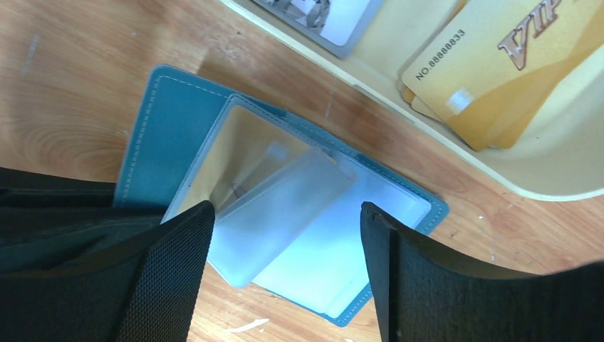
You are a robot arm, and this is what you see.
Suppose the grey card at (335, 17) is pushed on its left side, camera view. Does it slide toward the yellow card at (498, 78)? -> yes
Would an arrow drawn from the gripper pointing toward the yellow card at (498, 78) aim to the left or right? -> right
